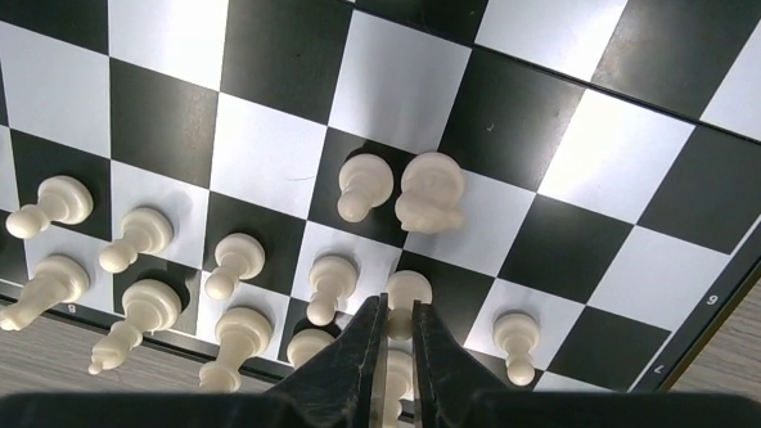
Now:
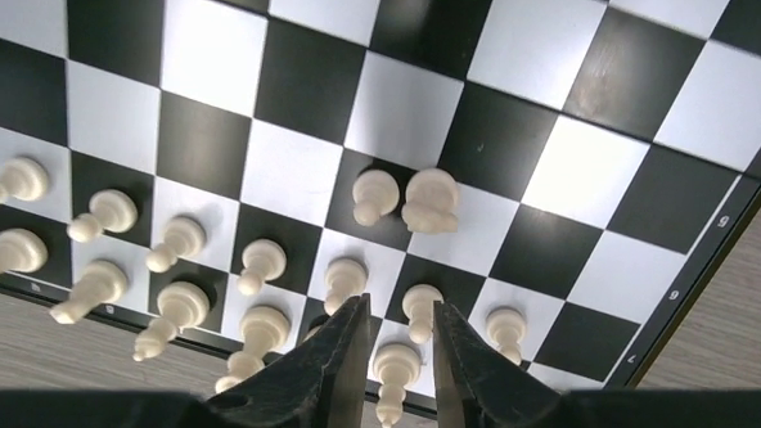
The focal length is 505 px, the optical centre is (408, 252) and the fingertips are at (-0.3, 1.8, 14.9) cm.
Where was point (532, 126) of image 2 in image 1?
[554, 102]
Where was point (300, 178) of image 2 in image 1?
[278, 163]
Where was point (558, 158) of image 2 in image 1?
[583, 140]
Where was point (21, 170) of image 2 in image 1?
out of view
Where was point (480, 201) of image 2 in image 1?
[490, 191]
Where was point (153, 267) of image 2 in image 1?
[108, 267]
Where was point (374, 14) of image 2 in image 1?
out of view
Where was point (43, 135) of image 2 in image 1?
out of view
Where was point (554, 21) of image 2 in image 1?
out of view
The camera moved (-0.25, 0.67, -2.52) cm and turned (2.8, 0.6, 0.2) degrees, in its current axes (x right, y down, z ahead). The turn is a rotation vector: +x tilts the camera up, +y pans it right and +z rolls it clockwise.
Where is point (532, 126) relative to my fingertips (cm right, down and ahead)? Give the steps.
In image 1: (554, 102)
Lens distortion: small
With the camera's turn undone = (554, 102) rotated by (-2.8, -0.6, -0.2) degrees = (546, 128)
Disparity in x = 546 − 532 = 14 px
Pixels from centre = 546 − 408 = 138 px
Depth = (focal length × move right − pixels from centre × move ahead) / disparity = (505 × (-0.25) − 138 × (-2.52)) / 14 = (-126.25 − (-347.76)) / 14 = 221.51 / 14 = 15.8 cm
Right of the camera = (x − centre x) × depth / focal length = (532 − 408) × 15.8 / 505 = 3.9 cm
Down from the camera = (y − centre y) × depth / focal length = (126 − 252) × 15.8 / 505 = -3.9 cm
Offset = (right, down, depth) − fingertips = (3.9, -3.9, 15.8) − (-0.3, 1.8, 14.9) = (4.2, -5.7, 0.9) cm
Between the fingers? no
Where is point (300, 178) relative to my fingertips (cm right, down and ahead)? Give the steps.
In image 1: (278, 163)
Lens distortion: small
With the camera's turn undone = (278, 163) rotated by (-2.8, -0.6, -0.2) degrees = (273, 188)
Disparity in x = 273 − 300 = -27 px
Pixels from centre = 273 − 408 = -135 px
Depth = (focal length × move right − pixels from centre × move ahead) / disparity = (505 × (-0.25) − (-135) × (-2.52)) / (-27) = (-126.25 − 340.2) / (-27) = -466.45 / (-27) = 17.3 cm
Right of the camera = (x − centre x) × depth / focal length = (300 − 408) × 17.3 / 505 = -3.7 cm
Down from the camera = (y − centre y) × depth / focal length = (178 − 252) × 17.3 / 505 = -2.5 cm
Offset = (right, down, depth) − fingertips = (-3.7, -2.5, 17.3) − (-0.3, 1.8, 14.9) = (-3.4, -4.3, 2.4) cm
Between the fingers? no
